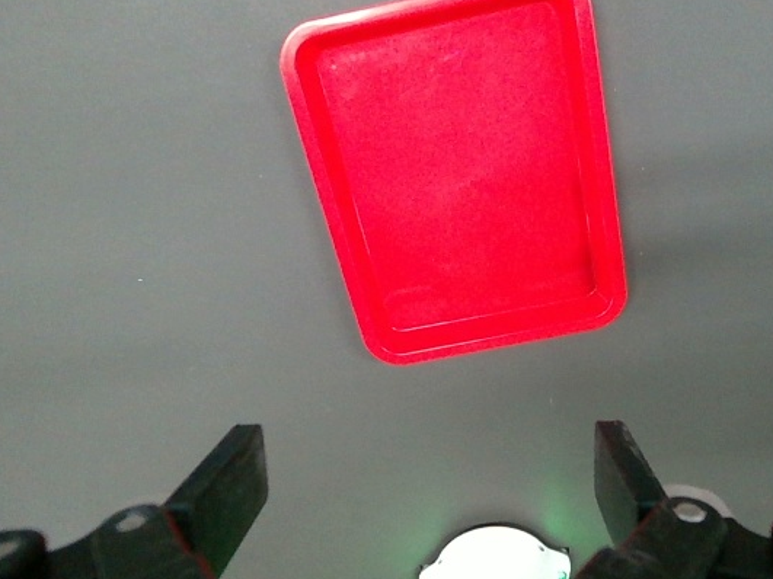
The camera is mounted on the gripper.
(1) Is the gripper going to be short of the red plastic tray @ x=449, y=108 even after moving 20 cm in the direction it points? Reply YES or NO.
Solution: YES
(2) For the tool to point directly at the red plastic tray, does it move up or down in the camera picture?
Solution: up
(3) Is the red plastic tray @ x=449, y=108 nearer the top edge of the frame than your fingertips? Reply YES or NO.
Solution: YES
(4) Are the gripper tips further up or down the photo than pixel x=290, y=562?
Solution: up
